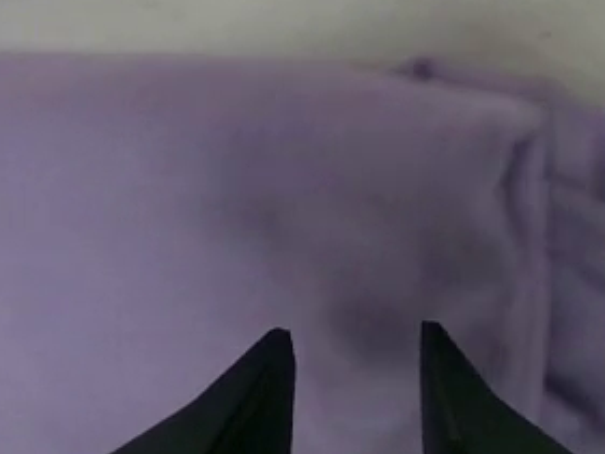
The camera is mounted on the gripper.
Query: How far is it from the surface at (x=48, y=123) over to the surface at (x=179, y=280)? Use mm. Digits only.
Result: 41
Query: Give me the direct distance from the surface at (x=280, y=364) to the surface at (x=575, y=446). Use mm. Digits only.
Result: 66
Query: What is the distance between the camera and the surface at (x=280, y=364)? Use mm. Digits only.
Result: 129
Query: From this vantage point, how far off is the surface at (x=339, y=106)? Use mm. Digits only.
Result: 147
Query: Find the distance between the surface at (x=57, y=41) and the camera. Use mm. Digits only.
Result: 193
